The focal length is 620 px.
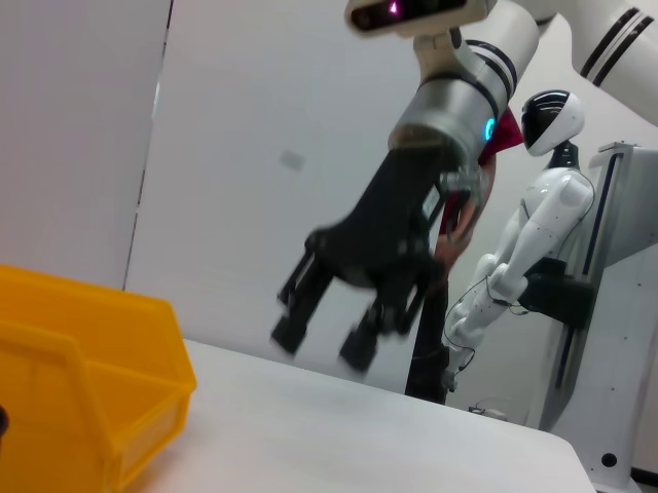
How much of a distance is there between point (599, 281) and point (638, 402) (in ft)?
1.230

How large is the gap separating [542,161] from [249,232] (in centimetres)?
199.2

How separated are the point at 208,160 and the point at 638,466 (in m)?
2.665

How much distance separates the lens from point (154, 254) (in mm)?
863

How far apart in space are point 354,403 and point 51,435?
395 mm

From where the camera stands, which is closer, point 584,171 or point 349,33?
point 349,33

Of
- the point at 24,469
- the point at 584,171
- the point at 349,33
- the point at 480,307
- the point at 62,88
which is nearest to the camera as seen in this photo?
the point at 24,469

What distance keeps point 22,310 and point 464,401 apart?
2.212 metres

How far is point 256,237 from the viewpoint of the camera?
838 mm

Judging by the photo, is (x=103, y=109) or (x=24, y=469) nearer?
(x=24, y=469)

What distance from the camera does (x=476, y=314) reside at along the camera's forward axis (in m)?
1.936

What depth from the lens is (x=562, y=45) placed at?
248.9 cm

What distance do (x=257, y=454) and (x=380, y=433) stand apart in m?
0.154

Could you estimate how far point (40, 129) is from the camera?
0.647 m

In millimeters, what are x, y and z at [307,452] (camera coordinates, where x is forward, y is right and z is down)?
(567, -13, 184)

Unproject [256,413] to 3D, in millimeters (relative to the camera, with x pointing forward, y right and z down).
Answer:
(634, -66, 166)

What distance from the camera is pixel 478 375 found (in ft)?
8.127

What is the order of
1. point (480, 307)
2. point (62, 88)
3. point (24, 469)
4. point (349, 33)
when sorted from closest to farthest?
point (24, 469)
point (62, 88)
point (349, 33)
point (480, 307)

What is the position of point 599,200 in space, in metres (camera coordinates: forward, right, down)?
(1.950, 0.857, -0.150)

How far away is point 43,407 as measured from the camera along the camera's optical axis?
381 millimetres

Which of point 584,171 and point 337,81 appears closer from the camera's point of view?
point 337,81

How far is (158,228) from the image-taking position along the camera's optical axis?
860 millimetres

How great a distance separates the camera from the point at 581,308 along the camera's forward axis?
1961mm
